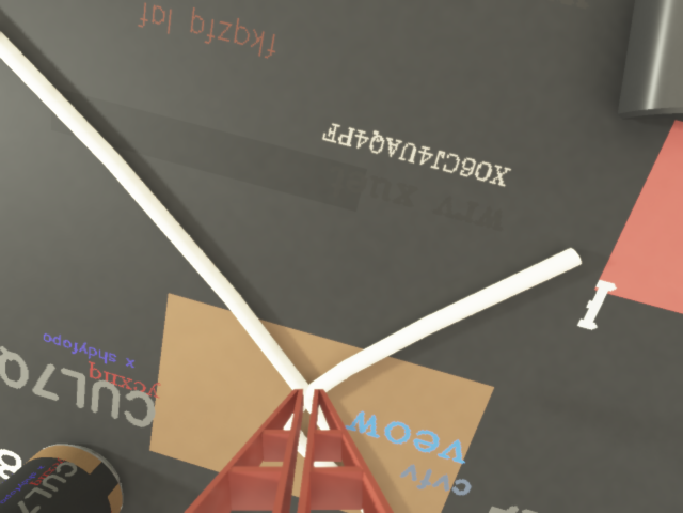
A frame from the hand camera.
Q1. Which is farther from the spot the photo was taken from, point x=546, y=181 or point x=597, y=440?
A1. point x=597, y=440

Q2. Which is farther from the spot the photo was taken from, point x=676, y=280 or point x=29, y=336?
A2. point x=29, y=336

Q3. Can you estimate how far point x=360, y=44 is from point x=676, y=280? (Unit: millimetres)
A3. roughly 143mm

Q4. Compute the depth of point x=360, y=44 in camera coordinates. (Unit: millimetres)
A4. roughly 130mm

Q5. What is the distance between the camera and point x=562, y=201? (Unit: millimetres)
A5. roughly 135mm

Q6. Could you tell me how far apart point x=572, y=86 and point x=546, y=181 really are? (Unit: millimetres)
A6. roughly 32mm

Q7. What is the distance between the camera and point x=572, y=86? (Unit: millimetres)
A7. roughly 126mm

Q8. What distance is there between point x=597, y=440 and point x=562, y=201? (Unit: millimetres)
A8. roughly 104mm

